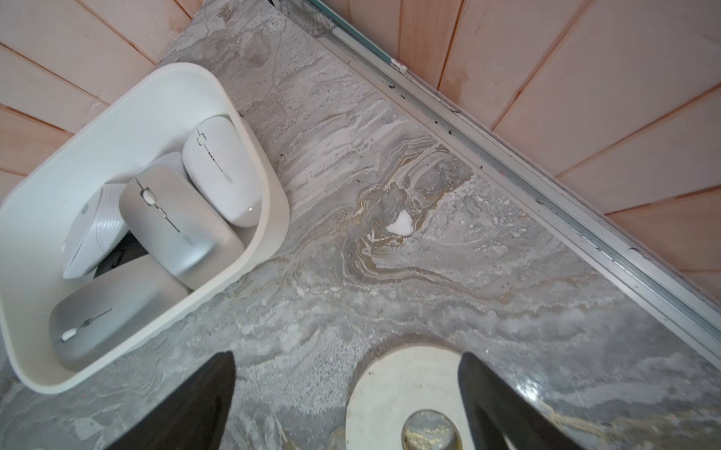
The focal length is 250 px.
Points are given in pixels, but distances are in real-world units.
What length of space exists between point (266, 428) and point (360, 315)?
122 millimetres

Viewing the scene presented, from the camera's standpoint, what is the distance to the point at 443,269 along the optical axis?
0.663ft

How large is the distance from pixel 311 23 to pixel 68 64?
24.3 cm

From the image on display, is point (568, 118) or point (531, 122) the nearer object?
point (568, 118)

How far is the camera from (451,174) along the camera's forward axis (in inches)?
8.23

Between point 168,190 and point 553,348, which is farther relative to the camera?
point 168,190

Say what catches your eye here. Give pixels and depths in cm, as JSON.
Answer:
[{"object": "grey mouse", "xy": [171, 218], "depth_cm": 20.2}, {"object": "white tape roll", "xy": [405, 390], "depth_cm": 18.9}, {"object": "white mouse", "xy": [222, 171], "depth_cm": 21.3}]

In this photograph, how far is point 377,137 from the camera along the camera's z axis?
0.739 feet

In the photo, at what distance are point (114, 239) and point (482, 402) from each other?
29.8 cm

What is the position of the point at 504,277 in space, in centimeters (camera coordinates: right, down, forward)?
(12.1, 4.0, 19.3)

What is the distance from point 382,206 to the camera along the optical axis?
0.218 metres

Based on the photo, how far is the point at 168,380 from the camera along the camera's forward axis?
24.0 centimetres

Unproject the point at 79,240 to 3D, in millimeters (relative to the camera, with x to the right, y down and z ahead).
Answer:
(-236, 16, 223)

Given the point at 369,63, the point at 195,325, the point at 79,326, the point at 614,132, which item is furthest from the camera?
the point at 369,63

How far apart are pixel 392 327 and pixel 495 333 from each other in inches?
3.03

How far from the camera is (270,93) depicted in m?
0.253

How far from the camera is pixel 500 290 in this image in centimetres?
19.2

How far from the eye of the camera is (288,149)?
0.242 metres
